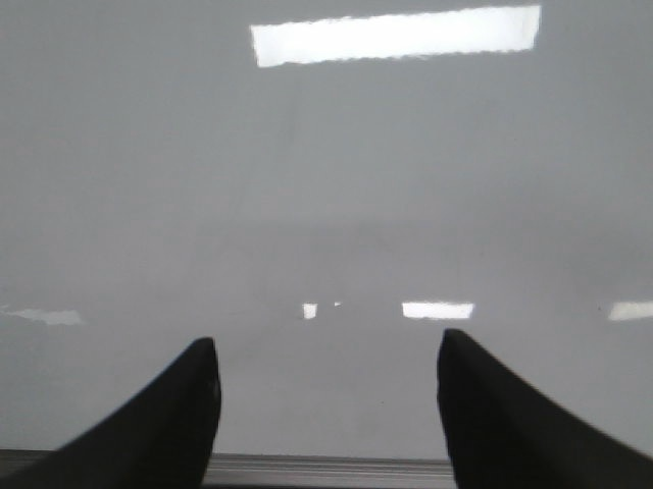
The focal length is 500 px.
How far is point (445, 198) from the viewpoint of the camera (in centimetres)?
32.0

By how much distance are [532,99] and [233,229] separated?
0.683 ft

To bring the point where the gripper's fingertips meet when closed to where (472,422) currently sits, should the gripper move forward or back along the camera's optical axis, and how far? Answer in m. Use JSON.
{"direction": "back", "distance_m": 0.022}

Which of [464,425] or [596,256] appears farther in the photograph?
[596,256]

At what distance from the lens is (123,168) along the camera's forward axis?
0.33 m

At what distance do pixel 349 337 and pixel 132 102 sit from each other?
21.0 cm

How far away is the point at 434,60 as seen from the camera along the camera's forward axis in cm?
32.1

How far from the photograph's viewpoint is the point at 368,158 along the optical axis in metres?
0.32

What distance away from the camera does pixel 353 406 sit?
32.0 cm

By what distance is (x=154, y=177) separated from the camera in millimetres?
332

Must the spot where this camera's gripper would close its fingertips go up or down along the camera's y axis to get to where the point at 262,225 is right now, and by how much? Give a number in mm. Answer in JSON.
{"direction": "up", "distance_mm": 37}

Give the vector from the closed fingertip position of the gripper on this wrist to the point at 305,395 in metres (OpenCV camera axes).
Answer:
(-0.017, 0.072, 0.204)

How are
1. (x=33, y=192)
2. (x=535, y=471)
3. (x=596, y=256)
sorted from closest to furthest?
1. (x=535, y=471)
2. (x=596, y=256)
3. (x=33, y=192)

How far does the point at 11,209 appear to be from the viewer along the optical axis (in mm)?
338

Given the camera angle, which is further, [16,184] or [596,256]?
[16,184]

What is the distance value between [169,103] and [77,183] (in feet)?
0.27

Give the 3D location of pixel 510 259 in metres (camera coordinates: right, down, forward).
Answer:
(0.114, 0.016, 0.317)

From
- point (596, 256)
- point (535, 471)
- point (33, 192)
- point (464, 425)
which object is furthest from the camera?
point (33, 192)

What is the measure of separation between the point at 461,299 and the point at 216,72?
216 mm

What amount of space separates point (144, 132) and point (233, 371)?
16.7cm

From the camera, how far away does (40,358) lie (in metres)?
0.33

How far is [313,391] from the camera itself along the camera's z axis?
1.054 feet

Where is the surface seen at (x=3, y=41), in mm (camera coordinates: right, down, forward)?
(-219, -129, 336)

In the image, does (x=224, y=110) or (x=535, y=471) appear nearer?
(x=535, y=471)

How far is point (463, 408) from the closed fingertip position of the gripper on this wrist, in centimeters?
3.2

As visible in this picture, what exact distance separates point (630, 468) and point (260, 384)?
11.03 inches

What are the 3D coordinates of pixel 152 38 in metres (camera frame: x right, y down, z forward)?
(-0.117, -0.129, 0.331)
